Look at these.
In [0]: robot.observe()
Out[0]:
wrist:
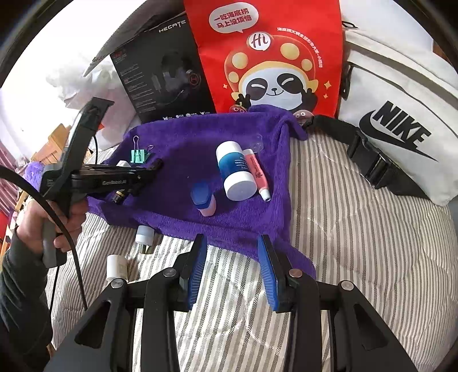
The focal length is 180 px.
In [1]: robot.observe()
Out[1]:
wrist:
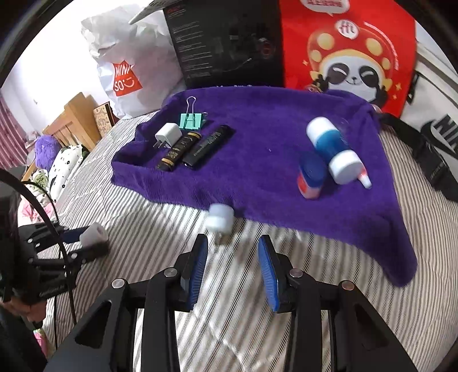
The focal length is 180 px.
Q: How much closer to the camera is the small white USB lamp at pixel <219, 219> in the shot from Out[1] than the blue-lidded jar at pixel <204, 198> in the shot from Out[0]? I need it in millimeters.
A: 38 mm
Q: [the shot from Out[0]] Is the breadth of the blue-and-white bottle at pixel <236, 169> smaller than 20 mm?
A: No
